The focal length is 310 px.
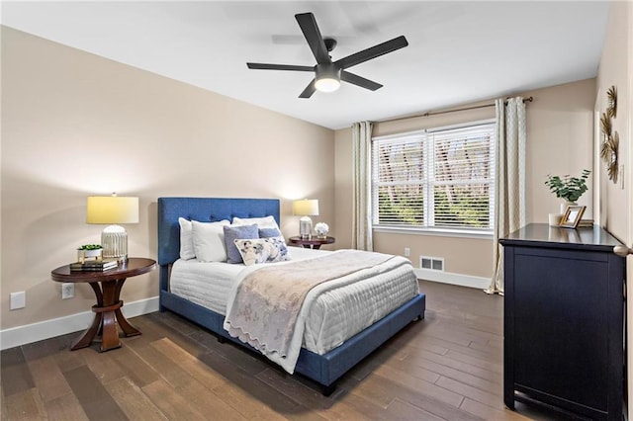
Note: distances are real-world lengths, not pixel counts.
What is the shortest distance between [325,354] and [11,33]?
3436 mm

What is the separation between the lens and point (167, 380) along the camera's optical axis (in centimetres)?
203

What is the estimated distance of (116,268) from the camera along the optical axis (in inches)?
99.1

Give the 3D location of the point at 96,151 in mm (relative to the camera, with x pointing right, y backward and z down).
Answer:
(-2077, -2900, -555)

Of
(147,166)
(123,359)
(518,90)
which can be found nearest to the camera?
(123,359)

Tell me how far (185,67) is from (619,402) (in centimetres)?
402

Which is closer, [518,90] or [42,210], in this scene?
[42,210]

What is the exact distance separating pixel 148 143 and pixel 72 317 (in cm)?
179

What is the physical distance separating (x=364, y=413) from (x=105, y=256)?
2.41 metres

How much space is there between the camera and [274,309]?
6.85 ft

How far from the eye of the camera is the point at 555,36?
259cm

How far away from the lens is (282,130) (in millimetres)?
4785

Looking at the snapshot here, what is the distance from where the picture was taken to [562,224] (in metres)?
2.55

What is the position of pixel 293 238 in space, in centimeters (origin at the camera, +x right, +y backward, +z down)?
(-35, -463, 42)

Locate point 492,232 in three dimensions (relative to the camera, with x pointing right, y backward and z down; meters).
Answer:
(2.40, -4.20, 0.30)

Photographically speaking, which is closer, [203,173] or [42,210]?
[42,210]

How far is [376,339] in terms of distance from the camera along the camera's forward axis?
2.33 meters

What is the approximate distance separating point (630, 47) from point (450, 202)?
3299mm

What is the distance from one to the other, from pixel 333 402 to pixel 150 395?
1.11 metres

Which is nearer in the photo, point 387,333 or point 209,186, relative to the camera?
point 387,333

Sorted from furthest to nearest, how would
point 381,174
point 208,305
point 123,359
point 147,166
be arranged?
point 381,174 > point 147,166 > point 208,305 > point 123,359

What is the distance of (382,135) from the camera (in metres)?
5.18

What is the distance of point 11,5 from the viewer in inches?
85.9
